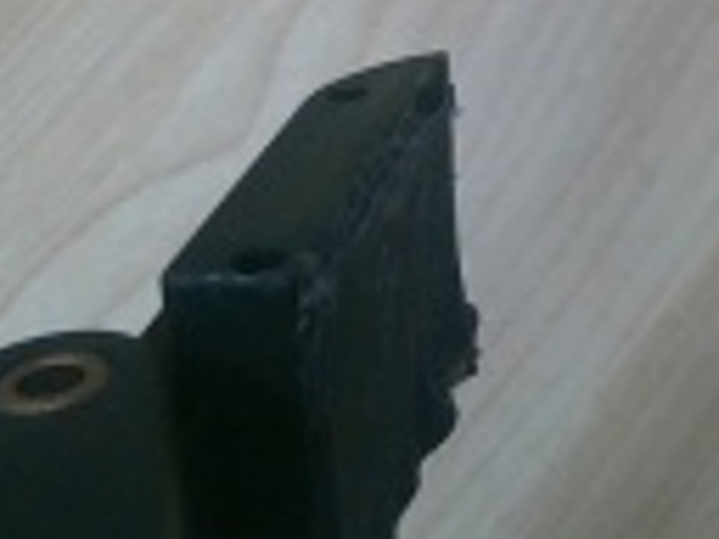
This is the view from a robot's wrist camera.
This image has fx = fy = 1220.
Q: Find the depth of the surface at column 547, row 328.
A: 7.4 in
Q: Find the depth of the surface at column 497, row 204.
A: 7.6 in
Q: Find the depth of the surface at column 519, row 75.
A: 7.7 in
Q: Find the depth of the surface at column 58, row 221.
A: 8.6 in
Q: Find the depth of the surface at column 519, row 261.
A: 7.5 in
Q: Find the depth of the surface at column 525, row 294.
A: 7.5 in
